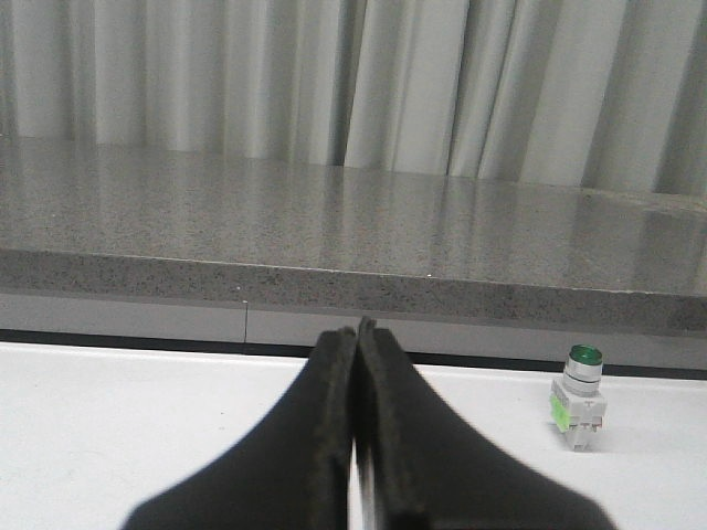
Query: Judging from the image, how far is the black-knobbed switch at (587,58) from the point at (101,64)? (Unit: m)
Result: No black-knobbed switch in this image
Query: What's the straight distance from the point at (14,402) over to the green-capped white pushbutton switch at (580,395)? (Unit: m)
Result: 0.45 m
